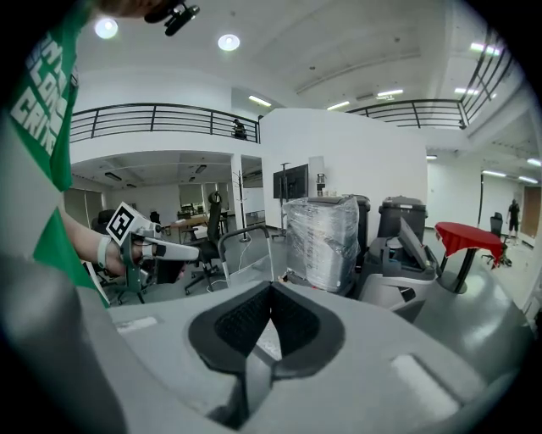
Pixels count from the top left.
- the cart handle near (255, 227) distance from viewpoint (metres): 1.1
- sensor-to-point at (355, 263) distance (metres): 1.2
- sensor-to-point at (290, 275) distance (metres): 1.4
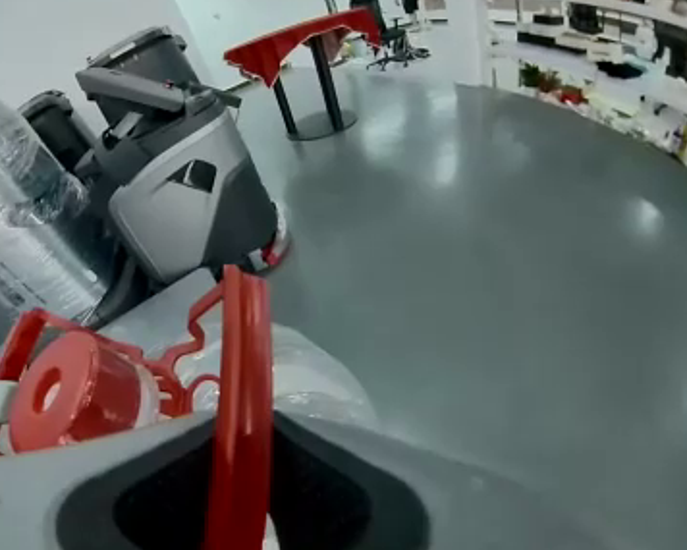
- the point at (269, 109) distance from viewpoint (metres): 2.9
- sensor-to-point at (95, 197) distance (metres): 0.7
- sensor-to-point at (163, 172) distance (metres): 0.7
